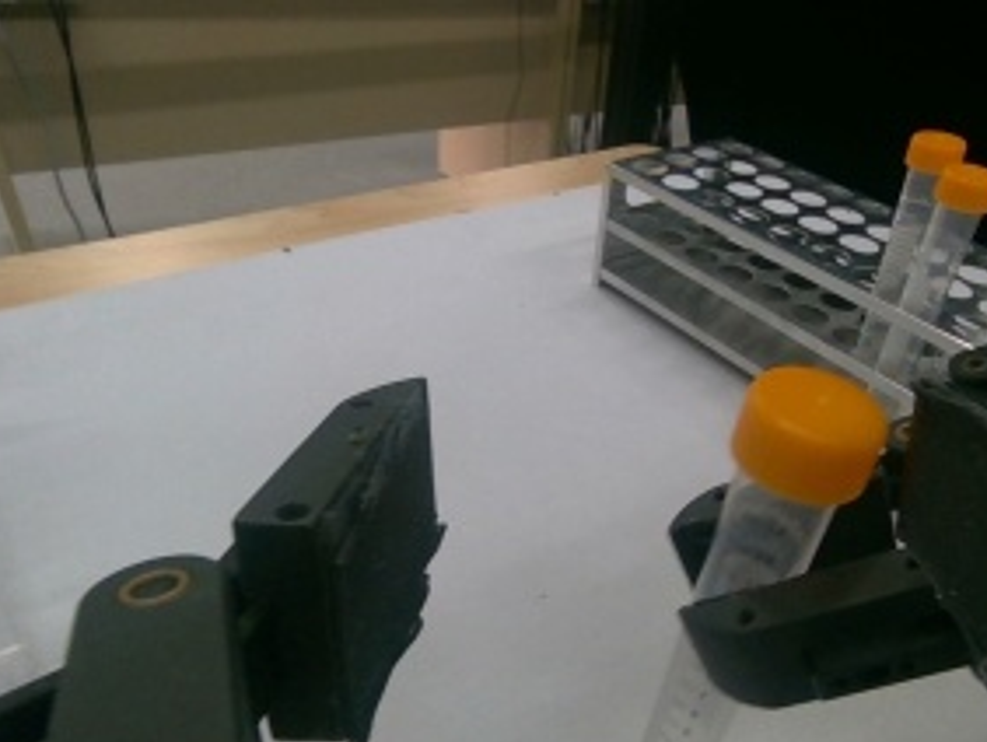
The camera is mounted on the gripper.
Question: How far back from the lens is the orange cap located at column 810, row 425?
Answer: about 4.2 inches

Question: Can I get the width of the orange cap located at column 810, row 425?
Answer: about 0.8 inches

